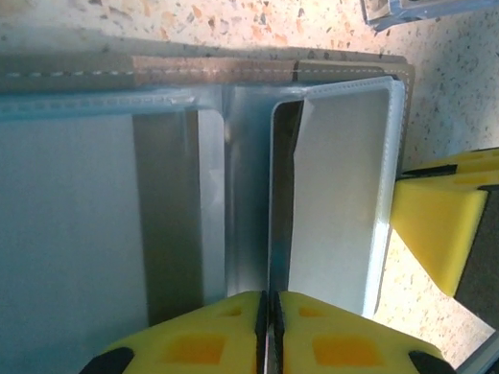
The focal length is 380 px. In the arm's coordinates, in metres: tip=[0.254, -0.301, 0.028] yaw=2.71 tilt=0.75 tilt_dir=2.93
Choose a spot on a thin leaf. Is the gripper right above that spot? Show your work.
Thin leaf: pixel (268, 193)
Spot straight below the gripper: (251, 295)
Gap right in the image ≈ 0.007 m
Gap up in the image ≈ 0.028 m
Image right, in the arm's axes = (cos(yaw), sin(yaw)) = (cos(2.71), sin(2.71)) = (-0.908, 0.418)
Image up, in the arm's axes = (-sin(yaw), cos(yaw)) = (-0.418, -0.908)
Move = gap right × image right + gap up × image up = 0.007 × (-0.908, 0.418) + 0.028 × (-0.418, -0.908) = (-0.018, -0.022) m
Goal = tip + move = (0.254, -0.301) + (-0.018, -0.022) = (0.236, -0.323) m
Length of the move = √((-0.018)² + (-0.022)²) = 0.028 m
Lined up (within 0.02 m)? 0.028 ≥ 0.02, so no
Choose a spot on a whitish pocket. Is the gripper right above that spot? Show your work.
Whitish pocket: pixel (338, 193)
Spot straight below the gripper: (251, 295)
Gap right in the image ≈ 0.033 m
Gap up in the image ≈ 0.021 m
Image right, in the arm's axes = (cos(yaw), sin(yaw)) = (cos(2.71), sin(2.71)) = (-0.908, 0.418)
Image up, in the arm's axes = (-sin(yaw), cos(yaw)) = (-0.418, -0.908)
Move = gap right × image right + gap up × image up = 0.033 × (-0.908, 0.418) + 0.021 × (-0.418, -0.908) = (-0.039, -0.005) m
Goal = tip + move = (0.254, -0.301) + (-0.039, -0.005) = (0.215, -0.306) m
Length of the move = √((-0.039)² + (-0.005)²) = 0.039 m
Lined up (within 0.02 m)? 0.039 ≥ 0.02, so no
